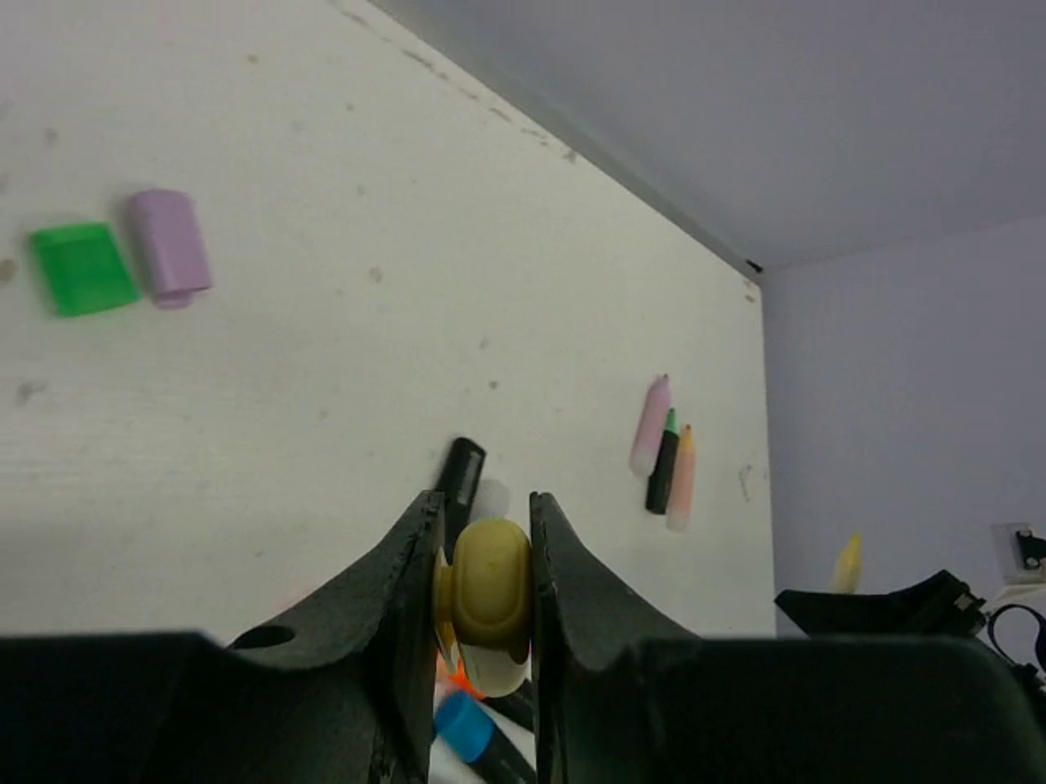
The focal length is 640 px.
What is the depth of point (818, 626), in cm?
46.7
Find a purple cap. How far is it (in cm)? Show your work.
Location: (165, 219)
Edges: (157, 190), (186, 304)
Span in the image = √((186 - 157)² + (304 - 190)²) = 118 px
True span ≈ 4.6 cm
Distance = focal length × true span / span in the image = 640 × 4.6 / 118 = 24.9 cm
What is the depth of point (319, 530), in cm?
30.6
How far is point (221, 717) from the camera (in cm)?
4.1
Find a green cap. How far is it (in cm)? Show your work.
Location: (89, 281)
Edges: (68, 226), (100, 310)
Span in the image = √((100 - 68)² + (310 - 226)²) = 90 px
True span ≈ 3.1 cm
Distance = focal length × true span / span in the image = 640 × 3.1 / 90 = 22.0 cm
